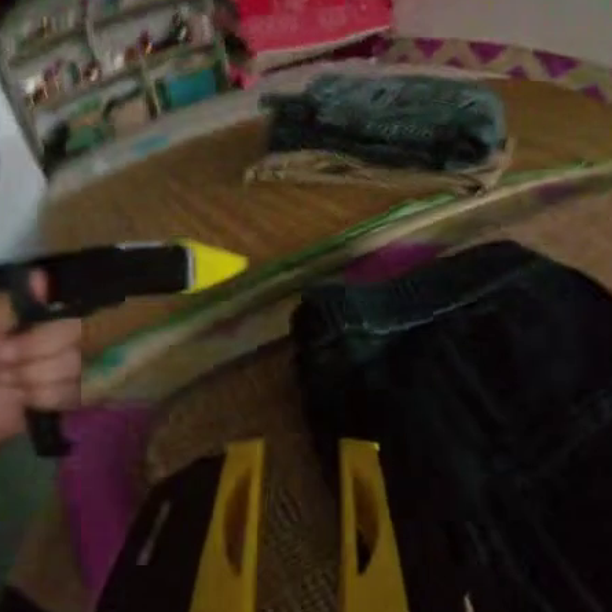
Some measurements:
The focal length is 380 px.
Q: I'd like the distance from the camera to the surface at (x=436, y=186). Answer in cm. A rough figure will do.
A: 63 centimeters
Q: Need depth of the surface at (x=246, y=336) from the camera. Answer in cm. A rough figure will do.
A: 44 centimeters
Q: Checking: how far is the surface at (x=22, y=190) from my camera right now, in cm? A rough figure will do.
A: 178 centimeters
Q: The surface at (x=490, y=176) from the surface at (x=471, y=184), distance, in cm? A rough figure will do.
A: 6 centimeters
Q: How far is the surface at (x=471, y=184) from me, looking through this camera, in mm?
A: 606 millimeters
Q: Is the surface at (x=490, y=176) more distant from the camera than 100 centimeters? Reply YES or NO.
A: NO
